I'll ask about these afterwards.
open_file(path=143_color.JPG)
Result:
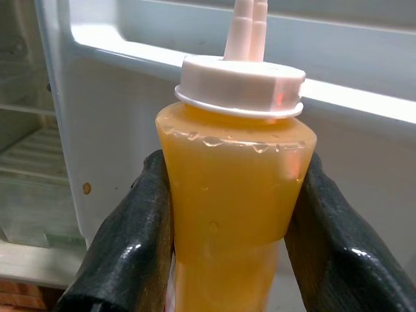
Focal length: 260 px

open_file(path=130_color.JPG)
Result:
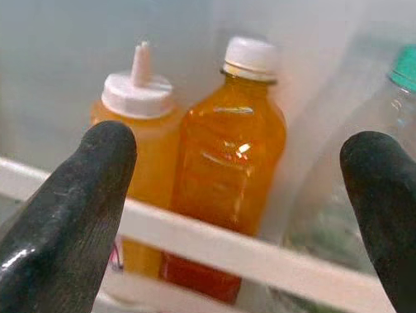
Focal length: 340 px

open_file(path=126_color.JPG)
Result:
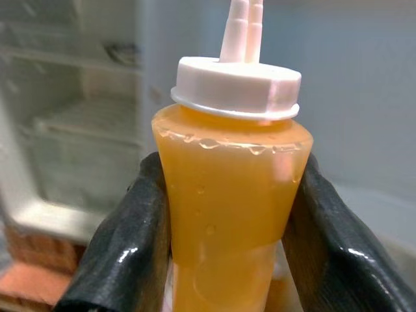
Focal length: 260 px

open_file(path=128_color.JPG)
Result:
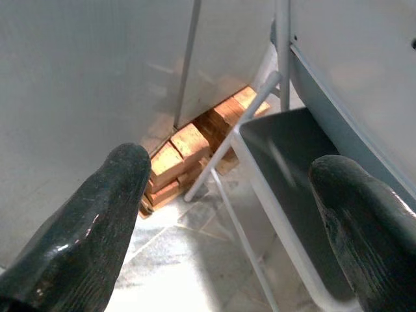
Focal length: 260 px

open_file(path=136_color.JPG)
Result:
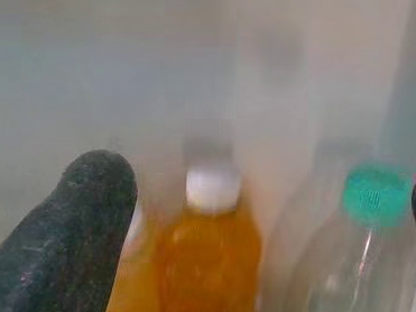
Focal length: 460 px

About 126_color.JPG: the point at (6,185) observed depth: 0.622 m
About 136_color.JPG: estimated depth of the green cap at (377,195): 0.205 m
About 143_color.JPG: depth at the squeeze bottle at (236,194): 0.066 m
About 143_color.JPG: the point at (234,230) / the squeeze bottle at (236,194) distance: 0.012 m
